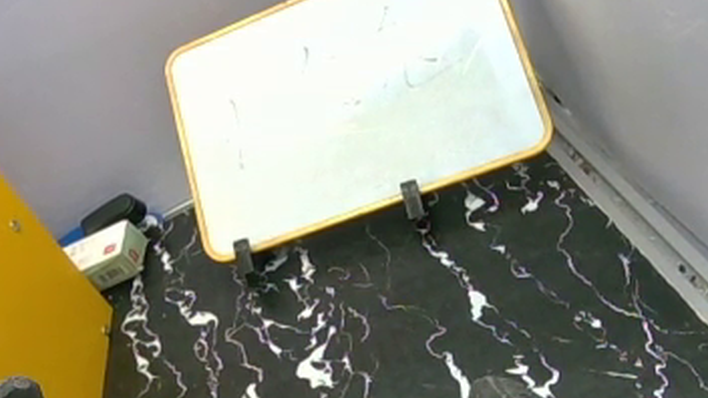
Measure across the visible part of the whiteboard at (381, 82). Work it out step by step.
Physical size ≈ 29.4 cm
Endpoints: (184, 154), (515, 34)
Apparent size = √((515 - 184)² + (154 - 34)²) = 352 px
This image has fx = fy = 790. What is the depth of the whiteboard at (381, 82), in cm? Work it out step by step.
Distance from the camera = focal length × physical size / apparent size = 790 × 29.4 / 352 = 66.0 cm
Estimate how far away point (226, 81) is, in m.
0.700
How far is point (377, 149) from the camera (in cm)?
64.5
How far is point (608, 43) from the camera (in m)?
0.540
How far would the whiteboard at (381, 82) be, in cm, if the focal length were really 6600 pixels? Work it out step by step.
Distance from the camera = focal length × physical size / apparent size = 6600 × 29.4 / 352 = 551.2 cm
